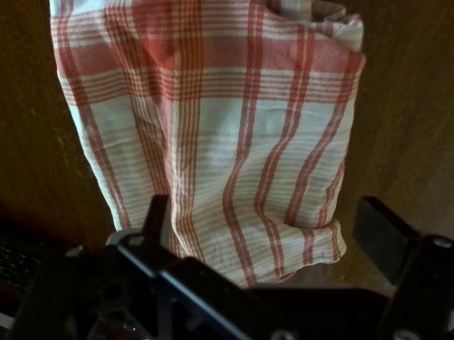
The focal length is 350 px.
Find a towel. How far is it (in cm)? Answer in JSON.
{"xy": [210, 84], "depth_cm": 21.5}
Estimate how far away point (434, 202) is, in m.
0.327
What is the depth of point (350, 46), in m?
0.201
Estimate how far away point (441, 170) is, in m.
0.302
